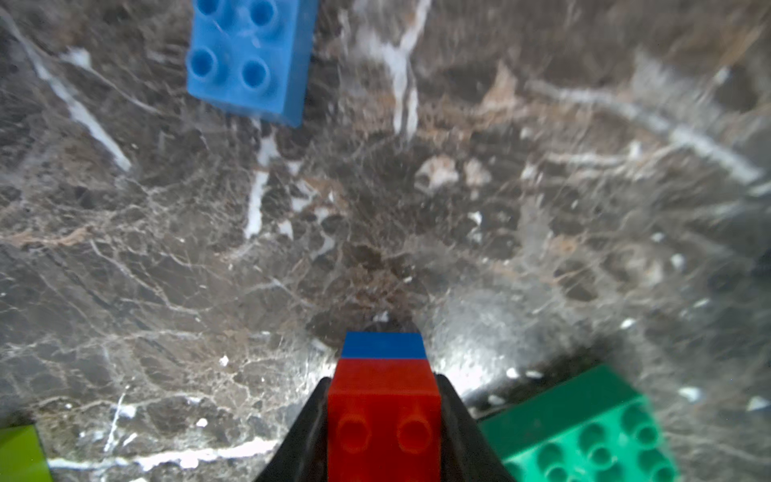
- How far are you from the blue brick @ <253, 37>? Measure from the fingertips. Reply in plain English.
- Straight-line range from the fingertips to the blue brick @ <253, 37>: 114 mm.
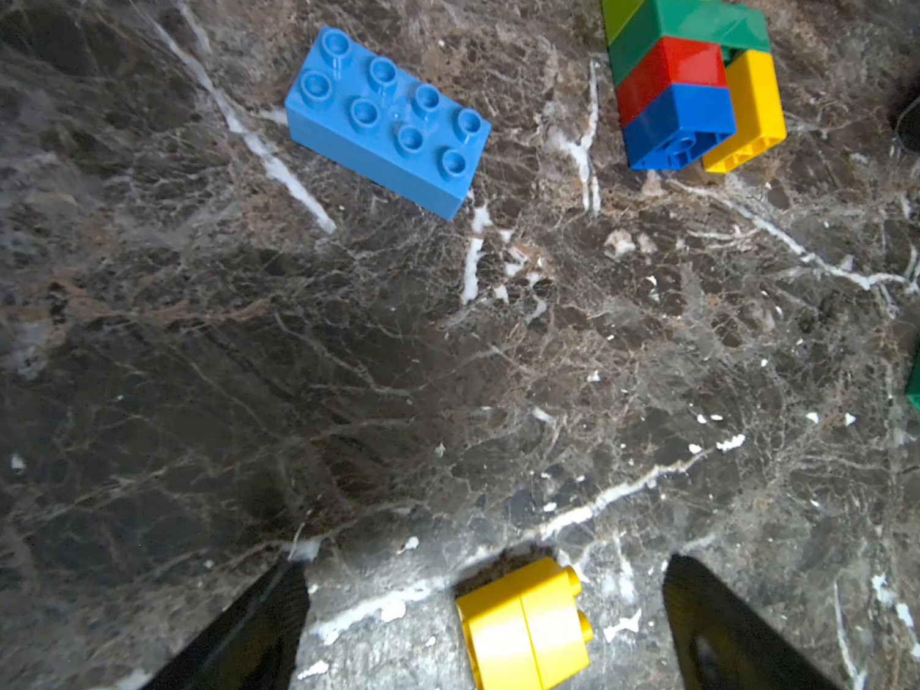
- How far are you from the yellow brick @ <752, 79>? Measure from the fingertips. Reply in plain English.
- Straight-line range from the fingertips to the yellow brick @ <752, 79>: 220 mm.
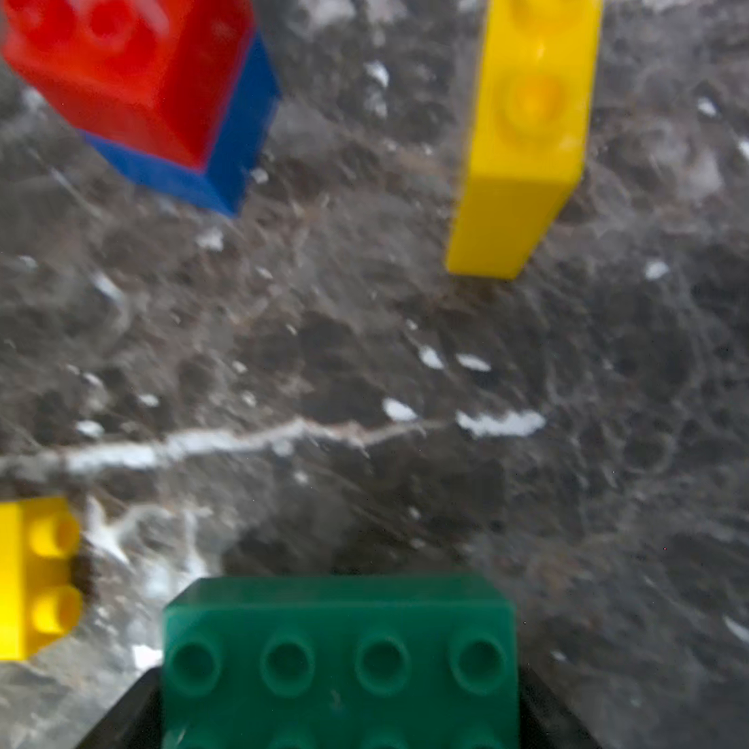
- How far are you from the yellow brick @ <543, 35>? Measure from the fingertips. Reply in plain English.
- Straight-line range from the fingertips to the yellow brick @ <543, 35>: 110 mm.
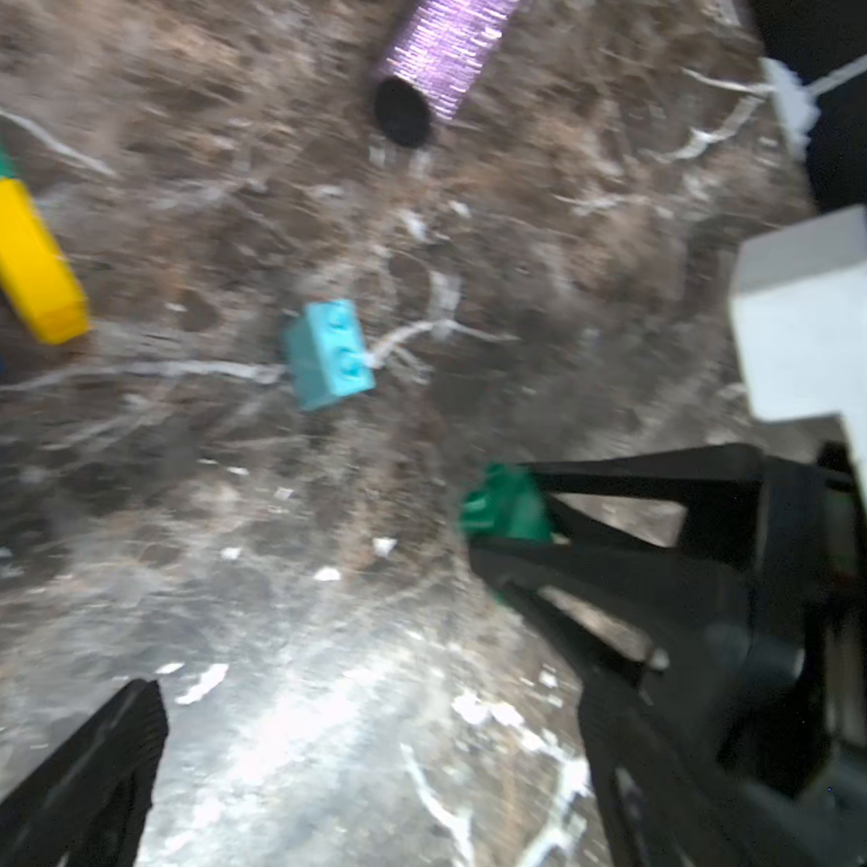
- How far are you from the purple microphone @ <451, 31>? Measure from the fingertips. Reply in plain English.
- Straight-line range from the fingertips to the purple microphone @ <451, 31>: 249 mm.
